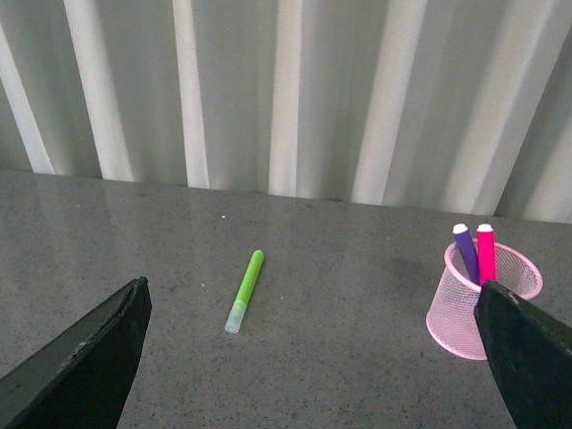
Which is at less depth: the point at (507, 358) or the point at (325, 149)? Answer: point at (507, 358)
depth from camera for the point at (94, 339)
In mm, please. Number only. Answer: 74
Of the two, the point at (234, 111) and the point at (190, 30), which one is farther back? Answer: point at (234, 111)
Is the point at (31, 271) at a shallower depth than the point at (322, 180)? Answer: Yes
Find the real distance, not the image one, between the point at (31, 271) and the point at (507, 358). In mm, please. Number only. Answer: 553
The point at (322, 180) from the point at (190, 30), distance, in mm? Number only. Answer: 314
